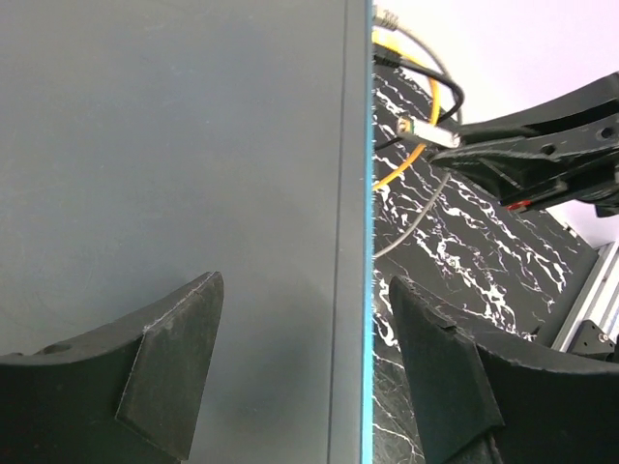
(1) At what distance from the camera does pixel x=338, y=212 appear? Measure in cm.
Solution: 20.8
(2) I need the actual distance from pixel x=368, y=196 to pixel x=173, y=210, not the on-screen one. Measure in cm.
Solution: 10.6
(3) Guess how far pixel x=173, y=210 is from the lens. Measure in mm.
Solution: 184
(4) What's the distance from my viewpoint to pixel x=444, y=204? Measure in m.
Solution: 0.658
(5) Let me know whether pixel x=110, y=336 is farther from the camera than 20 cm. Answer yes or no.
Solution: No
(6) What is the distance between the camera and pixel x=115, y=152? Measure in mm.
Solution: 186
